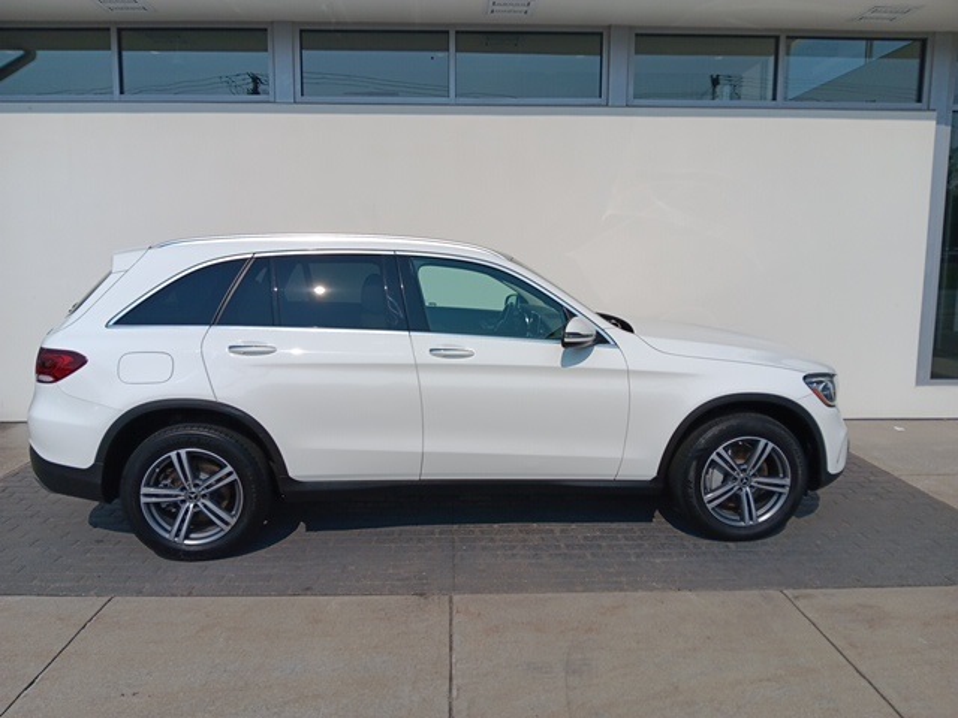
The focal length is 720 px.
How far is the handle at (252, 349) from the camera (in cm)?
356.4
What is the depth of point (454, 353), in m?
3.623
